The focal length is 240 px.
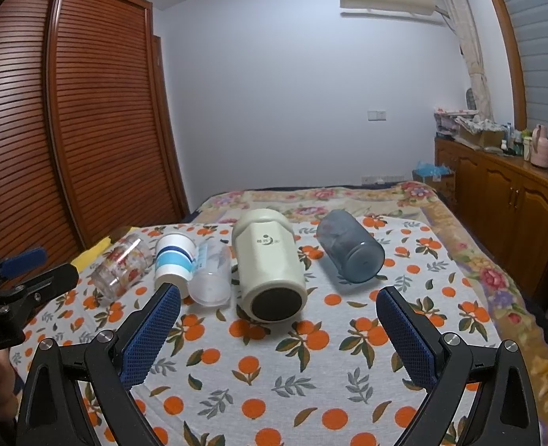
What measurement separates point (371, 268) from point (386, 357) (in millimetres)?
122

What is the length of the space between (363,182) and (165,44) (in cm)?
249.5

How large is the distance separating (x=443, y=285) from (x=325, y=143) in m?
2.005

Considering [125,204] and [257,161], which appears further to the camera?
[257,161]

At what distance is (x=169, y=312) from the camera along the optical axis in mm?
99

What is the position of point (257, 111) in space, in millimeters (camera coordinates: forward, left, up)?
(2052, 151, 1013)

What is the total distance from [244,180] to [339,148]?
3.162ft

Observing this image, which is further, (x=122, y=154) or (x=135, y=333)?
(x=122, y=154)

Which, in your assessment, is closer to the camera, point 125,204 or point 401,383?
point 401,383

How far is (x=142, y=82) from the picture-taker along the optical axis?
102.9cm

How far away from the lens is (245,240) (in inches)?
11.66

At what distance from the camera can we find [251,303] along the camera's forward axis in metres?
0.236

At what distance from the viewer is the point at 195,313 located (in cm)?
28.6

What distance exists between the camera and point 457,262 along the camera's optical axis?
64.4 centimetres

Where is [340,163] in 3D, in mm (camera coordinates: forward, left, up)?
(2134, -609, 543)

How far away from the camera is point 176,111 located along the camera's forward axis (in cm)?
215.8

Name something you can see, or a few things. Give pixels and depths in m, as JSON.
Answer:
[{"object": "soft cloth", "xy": [285, 381], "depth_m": 0.189}]

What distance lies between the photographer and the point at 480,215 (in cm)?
120.1
